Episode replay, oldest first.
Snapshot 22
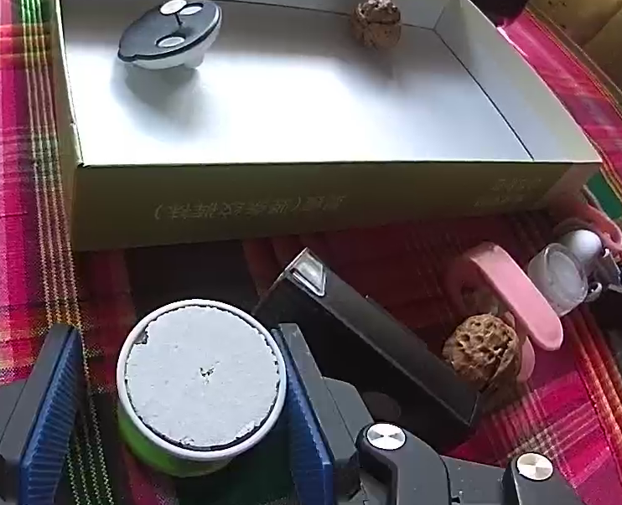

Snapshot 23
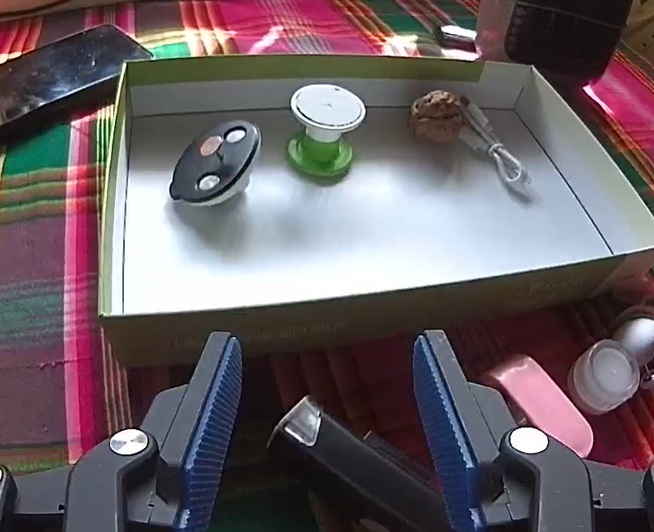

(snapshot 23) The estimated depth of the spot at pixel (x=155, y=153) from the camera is 23 centimeters.
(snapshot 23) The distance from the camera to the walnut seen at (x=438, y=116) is 25 centimeters.
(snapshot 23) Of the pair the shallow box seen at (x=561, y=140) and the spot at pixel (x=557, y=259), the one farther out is the shallow box seen at (x=561, y=140).
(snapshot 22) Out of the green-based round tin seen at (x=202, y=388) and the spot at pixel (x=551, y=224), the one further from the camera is the spot at pixel (x=551, y=224).
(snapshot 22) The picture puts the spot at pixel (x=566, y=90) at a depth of 38 centimeters.
